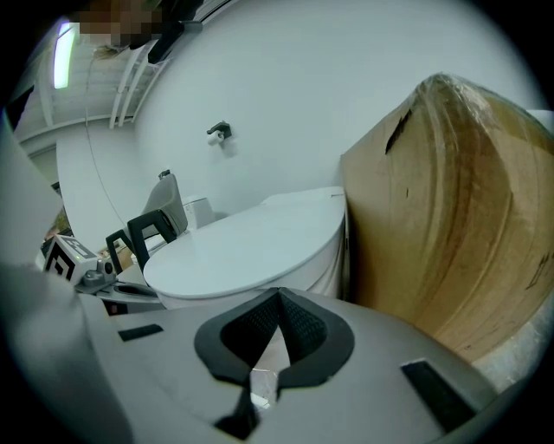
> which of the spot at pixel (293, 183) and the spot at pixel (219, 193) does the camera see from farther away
spot at pixel (219, 193)
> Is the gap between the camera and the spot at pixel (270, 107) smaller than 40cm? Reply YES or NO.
NO
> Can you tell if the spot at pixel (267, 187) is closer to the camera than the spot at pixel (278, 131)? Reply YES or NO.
NO
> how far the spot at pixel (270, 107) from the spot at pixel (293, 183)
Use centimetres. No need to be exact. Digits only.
54
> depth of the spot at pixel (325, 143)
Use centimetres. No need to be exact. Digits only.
68
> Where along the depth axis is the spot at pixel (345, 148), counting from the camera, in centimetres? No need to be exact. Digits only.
65
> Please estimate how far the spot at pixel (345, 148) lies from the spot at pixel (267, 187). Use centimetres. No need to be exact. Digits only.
58
